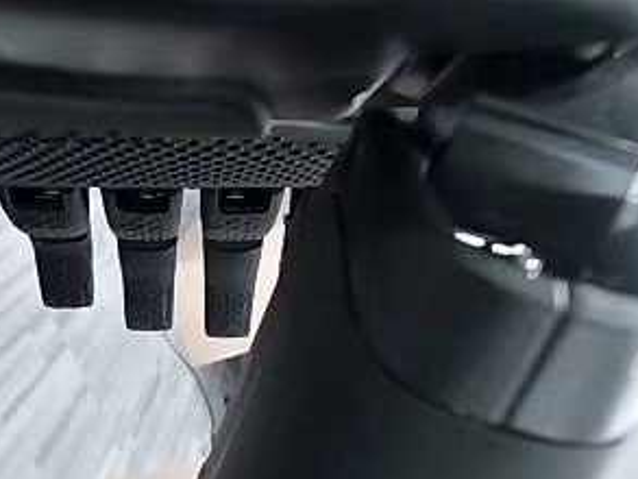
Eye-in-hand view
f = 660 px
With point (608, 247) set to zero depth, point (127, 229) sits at nine centimetres.
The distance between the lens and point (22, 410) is one hundred seventeen centimetres.
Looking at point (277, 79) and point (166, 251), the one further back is point (166, 251).
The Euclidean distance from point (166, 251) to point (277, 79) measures twelve centimetres.
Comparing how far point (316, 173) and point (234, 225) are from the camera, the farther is point (234, 225).
